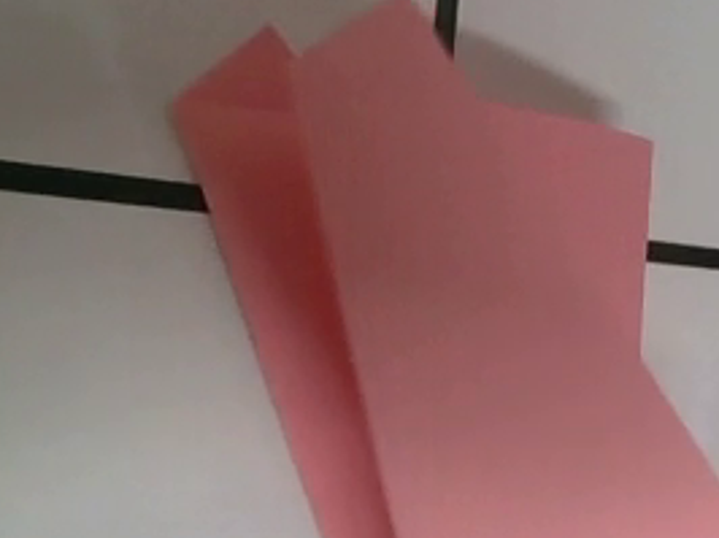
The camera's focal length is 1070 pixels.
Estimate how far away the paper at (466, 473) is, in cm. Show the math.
Physical size ≈ 5.7 cm
Edge pixels: (320, 525), (670, 402)
Size in pixels = √((670 − 320)² + (525 − 402)²) = 371 px
Distance = focal length × physical size / size in pixels = 1070 × 5.7 / 371 = 16.4 cm
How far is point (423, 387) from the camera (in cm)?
15.0
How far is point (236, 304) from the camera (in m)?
0.155
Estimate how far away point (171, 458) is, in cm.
15.1
